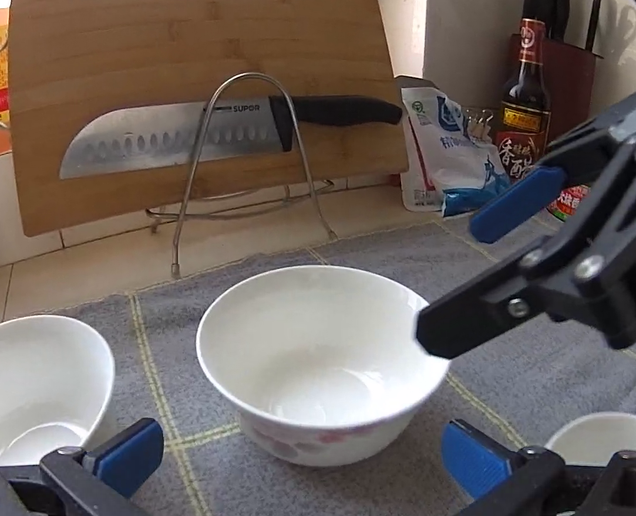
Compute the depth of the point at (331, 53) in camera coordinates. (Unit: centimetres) 39.2 cm
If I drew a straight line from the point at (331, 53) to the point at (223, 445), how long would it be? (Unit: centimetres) 35.8 cm
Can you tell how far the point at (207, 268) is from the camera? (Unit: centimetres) 34.6 cm
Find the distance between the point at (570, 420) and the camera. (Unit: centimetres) 20.9 cm
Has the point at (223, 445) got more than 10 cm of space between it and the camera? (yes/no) yes
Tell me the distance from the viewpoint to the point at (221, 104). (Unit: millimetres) 333 mm
